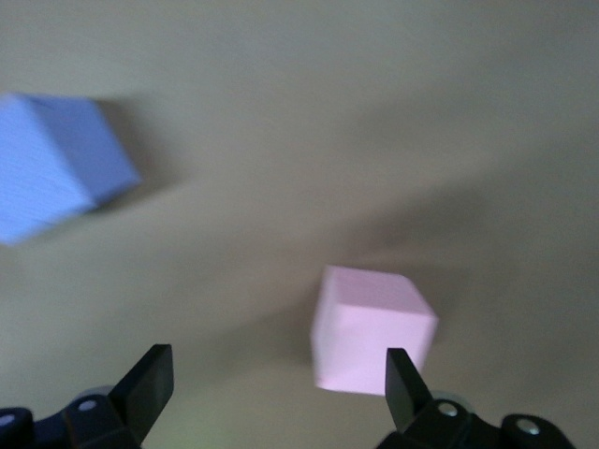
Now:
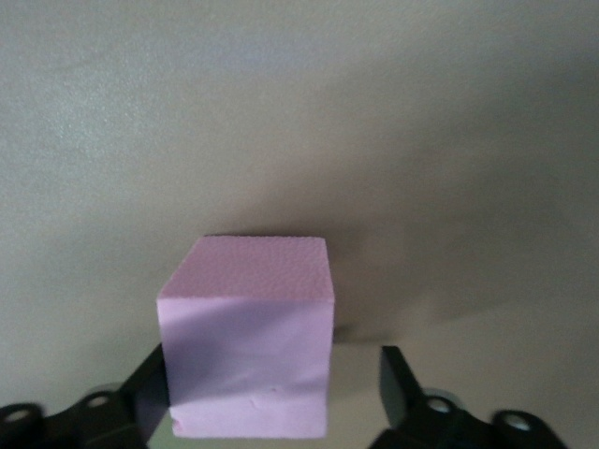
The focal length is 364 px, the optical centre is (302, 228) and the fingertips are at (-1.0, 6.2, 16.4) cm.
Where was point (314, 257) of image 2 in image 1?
[409, 289]
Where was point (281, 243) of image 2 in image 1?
[384, 277]
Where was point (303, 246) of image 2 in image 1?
[399, 281]
